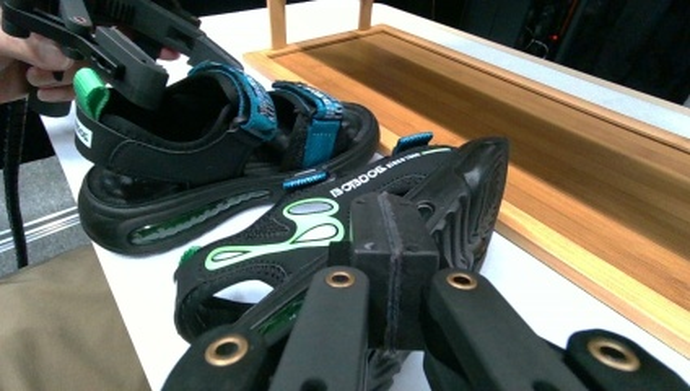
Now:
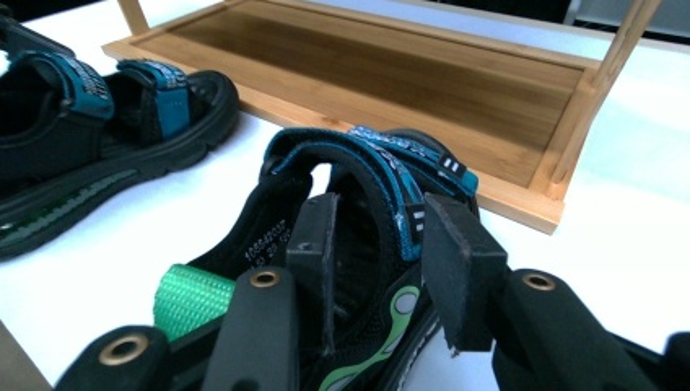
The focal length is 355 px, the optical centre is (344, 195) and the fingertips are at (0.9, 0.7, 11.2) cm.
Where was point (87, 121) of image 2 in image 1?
[248, 139]
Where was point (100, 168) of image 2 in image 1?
[241, 184]
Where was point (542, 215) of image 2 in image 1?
out of view
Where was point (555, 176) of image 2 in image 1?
out of view
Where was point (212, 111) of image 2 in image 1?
[354, 147]
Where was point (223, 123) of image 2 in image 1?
[360, 161]
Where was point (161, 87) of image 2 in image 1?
[319, 116]
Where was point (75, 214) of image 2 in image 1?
[206, 224]
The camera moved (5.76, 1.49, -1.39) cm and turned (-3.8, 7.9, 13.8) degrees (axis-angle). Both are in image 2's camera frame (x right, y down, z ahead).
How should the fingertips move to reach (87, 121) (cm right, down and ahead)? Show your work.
Same point in image 1: (248, 139)
Lens distortion: small
Corrected for the turn = (248, 139) rotated by (3.8, -7.9, -13.8) degrees = (178, 144)
Disparity in x = 178 - 87 = 91 px
Pixels from centre = 178 - 344 = -166 px
Depth = (focal length × move right - pixels from centre × move ahead) / disparity = (355 × 5.76 - (-166) × (-1.39)) / 91 = (2044.8 - 230.74) / 91 = 1814.06 / 91 = 19.9 cm
Right of the camera ≈ -14.6 cm
Down from the camera ≈ -4.2 cm
Offset = (right, down, depth) - fingertips = (-14.6, -4.2, 19.9) - (0.9, 0.7, 11.2) = (-15.5, -4.9, 8.7) cm
Would the fingertips close on that exact spot? no
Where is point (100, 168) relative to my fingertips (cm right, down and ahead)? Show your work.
Same point in image 1: (241, 184)
Lens distortion: small
Corrected for the turn = (241, 184) rotated by (3.8, -7.9, -13.8) degrees = (183, 192)
Disparity in x = 183 - 100 = 83 px
Pixels from centre = 183 - 344 = -161 px
Depth = (focal length × move right - pixels from centre × move ahead) / disparity = (355 × 5.76 - (-161) × (-1.39)) / 83 = (2044.8 - 223.79) / 83 = 1821.01 / 83 = 21.9 cm
Right of the camera ≈ -15.2 cm
Down from the camera ≈ -1.7 cm
Offset = (right, down, depth) - fingertips = (-15.2, -1.7, 21.9) - (0.9, 0.7, 11.2) = (-16.1, -2.4, 10.7) cm
Would the fingertips close on that exact spot? no
